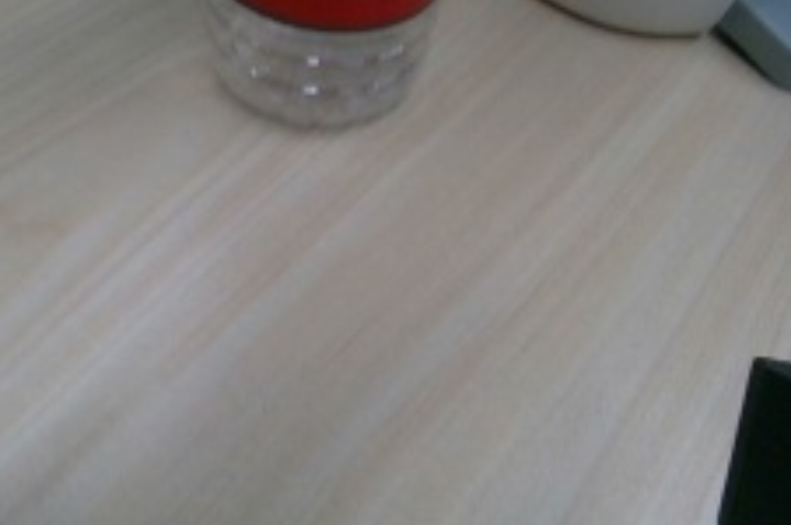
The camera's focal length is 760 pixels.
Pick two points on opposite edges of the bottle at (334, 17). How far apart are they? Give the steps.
Physical size ≈ 5.7 cm
Endpoints: (208, 17), (432, 17)
Size in the image = 432 - 208 = 224 px
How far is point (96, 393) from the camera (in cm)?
16.6
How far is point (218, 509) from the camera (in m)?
0.153
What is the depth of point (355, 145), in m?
0.212
